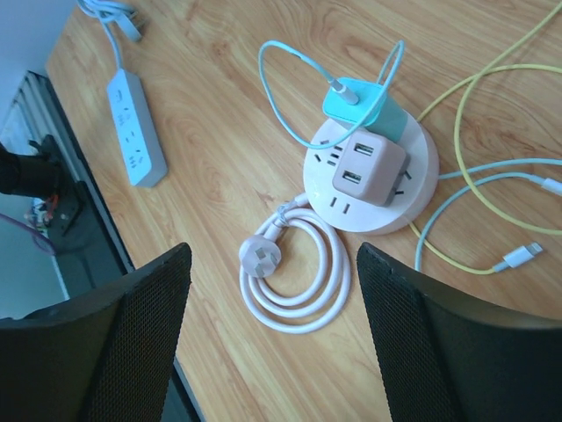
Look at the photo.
- Would carrying the socket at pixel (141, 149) to the teal plug move it farther from the camera or closer to the camera?
- Closer
- in the frame, does the teal plug sit left or right of the socket?
- Right
- If the gripper fingers can only open to 4 in, is the socket too wide to fit between them?
- No
